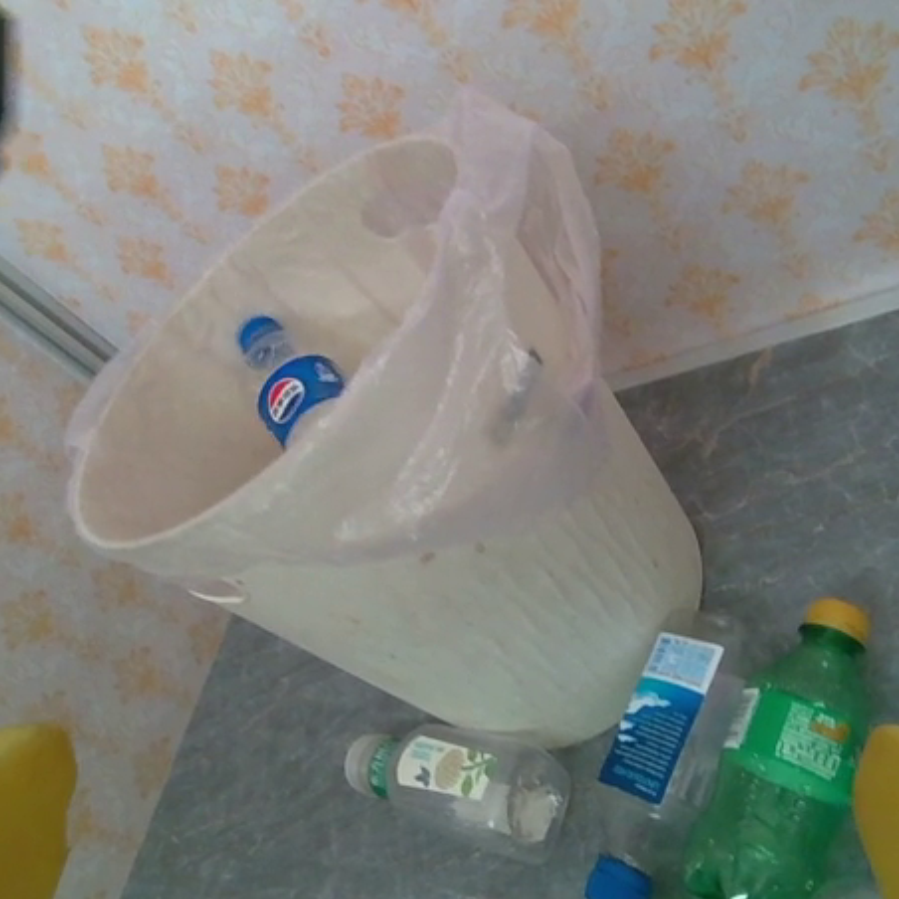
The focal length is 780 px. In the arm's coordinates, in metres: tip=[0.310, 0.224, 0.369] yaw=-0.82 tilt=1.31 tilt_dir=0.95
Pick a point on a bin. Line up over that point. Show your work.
Bin: pixel (480, 577)
Where the gripper would land: below the picture
Error right in the picture ≈ -0.110 m
Error up in the picture ≈ 0.178 m
Picture right, in the arm's axes = (cos(yaw), sin(yaw)) = (cos(-0.82), sin(-0.82)) = (0.682, -0.731)
Picture up, in the arm's axes = (-sin(yaw), cos(yaw)) = (0.731, 0.682)
Move = error right * picture right + error up * picture up = -0.110 * (0.682, -0.731) + 0.178 * (0.731, 0.682) = (0.055, 0.202) m
Target = tip + move = (0.310, 0.224) + (0.055, 0.202) = (0.365, 0.426) m
Length of the move = sqrt(0.055^2 + 0.202^2) = 0.209 m
Lined up to begin with (within 0.02 m)? 0.209 >= 0.02, so no
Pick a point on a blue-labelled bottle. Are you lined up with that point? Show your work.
Blue-labelled bottle: pixel (291, 388)
Where the gripper would land: below the picture
Error right in the picture ≈ -0.208 m
Error up in the picture ≈ 0.331 m
Picture right, in the arm's axes = (cos(yaw), sin(yaw)) = (cos(-0.82), sin(-0.82)) = (0.682, -0.731)
Picture up, in the arm's axes = (-sin(yaw), cos(yaw)) = (0.731, 0.682)
Move = error right * picture right + error up * picture up = -0.208 * (0.682, -0.731) + 0.331 * (0.731, 0.682) = (0.100, 0.378) m
Target = tip + move = (0.310, 0.224) + (0.100, 0.378) = (0.410, 0.602) m
Length of the move = sqrt(0.100^2 + 0.378^2) = 0.391 m
Lined up (within 0.02 m)? 0.391 >= 0.02, so no
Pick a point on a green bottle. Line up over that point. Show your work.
Green bottle: pixel (776, 796)
Where the gripper would land: below the picture
Error right in the picture ≈ -0.040 m
Error up in the picture ≈ 0.106 m
Picture right, in the arm's axes = (cos(yaw), sin(yaw)) = (cos(-0.82), sin(-0.82)) = (0.682, -0.731)
Picture up, in the arm's axes = (-sin(yaw), cos(yaw)) = (0.731, 0.682)
Move = error right * picture right + error up * picture up = -0.040 * (0.682, -0.731) + 0.106 * (0.731, 0.682) = (0.050, 0.102) m
Target = tip + move = (0.310, 0.224) + (0.050, 0.102) = (0.360, 0.326) m
Length of the move = sqrt(0.050^2 + 0.102^2) = 0.114 m
Lined up to begin with (within 0.02 m)? 0.114 >= 0.02, so no
